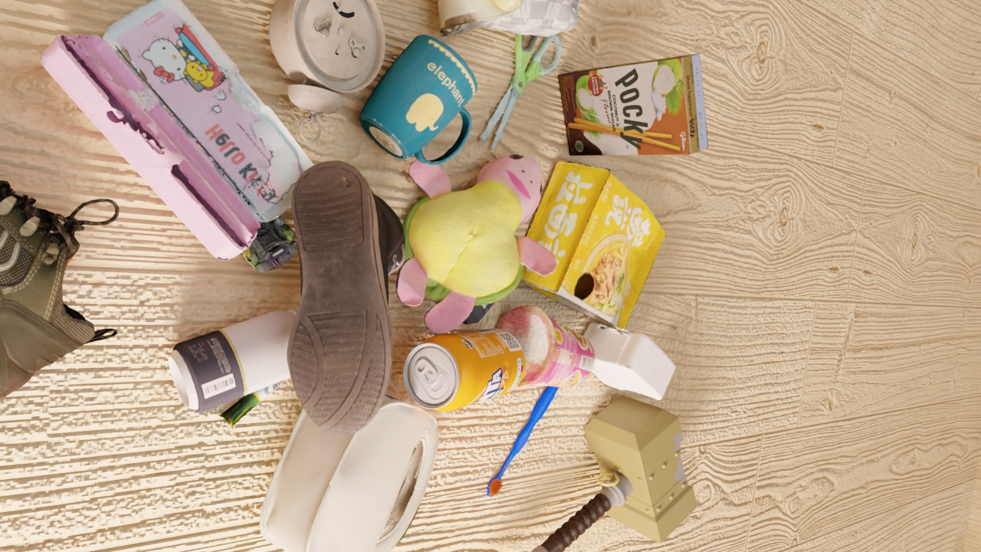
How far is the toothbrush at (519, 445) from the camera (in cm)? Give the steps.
Edges: (553, 386), (488, 495)
True size parallel to the image plane ≈ 16.3 cm
Size in the image = √((553 − 488)² + (495 − 386)²) = 127 px
Focal length ≈ 700 px
Depth = focal length × true size ÷ size in the image = 700 × 16.3 ÷ 127 = 89.8 cm
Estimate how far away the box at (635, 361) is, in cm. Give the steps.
Edges: (584, 337), (671, 361)
True size parallel to the image plane ≈ 12.0 cm
Size in the image = √((671 − 584)² + (361 − 337)²) = 90 px
Depth = focal length × true size ÷ size in the image = 700 × 12.0 ÷ 90 = 93.3 cm
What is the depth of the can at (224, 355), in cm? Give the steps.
Edges: (169, 369), (292, 325)
True size parallel to the image plane ≈ 12.0 cm
Size in the image = √((292 − 169)² + (369 − 325)²) = 131 px
Depth = focal length × true size ÷ size in the image = 700 × 12.0 ÷ 131 = 64.1 cm
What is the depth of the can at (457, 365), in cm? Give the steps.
Edges: (405, 385), (522, 349)
True size parallel to the image plane ≈ 13.3 cm
Size in the image = √((522 − 405)² + (385 − 349)²) = 122 px
Depth = focal length × true size ÷ size in the image = 700 × 13.3 ÷ 122 = 76.3 cm
